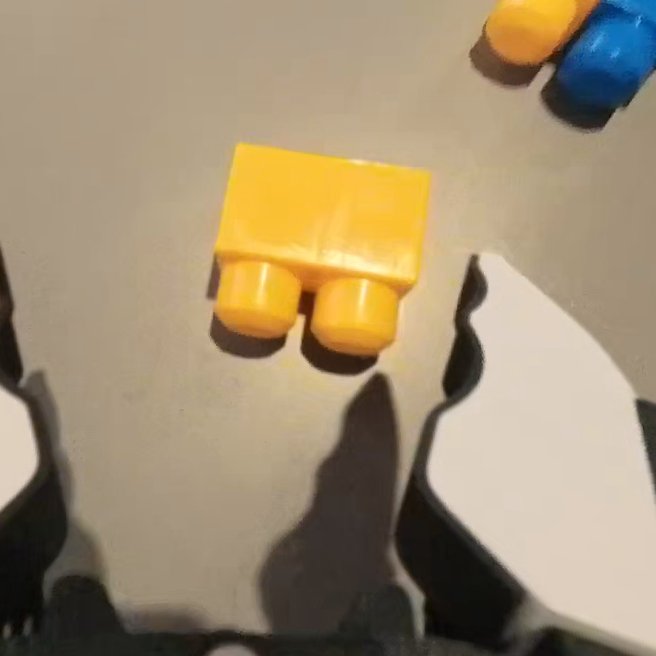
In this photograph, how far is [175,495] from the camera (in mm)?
192

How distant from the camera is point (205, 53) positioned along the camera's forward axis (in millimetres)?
225

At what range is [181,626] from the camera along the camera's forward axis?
7.30 inches

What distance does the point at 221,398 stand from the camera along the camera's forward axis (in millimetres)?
200

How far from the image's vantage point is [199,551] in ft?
0.62

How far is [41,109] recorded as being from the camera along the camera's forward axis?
21.1cm

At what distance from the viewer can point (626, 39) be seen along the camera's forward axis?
212 millimetres

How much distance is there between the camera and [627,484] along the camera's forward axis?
0.08 metres

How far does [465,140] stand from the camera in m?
0.23
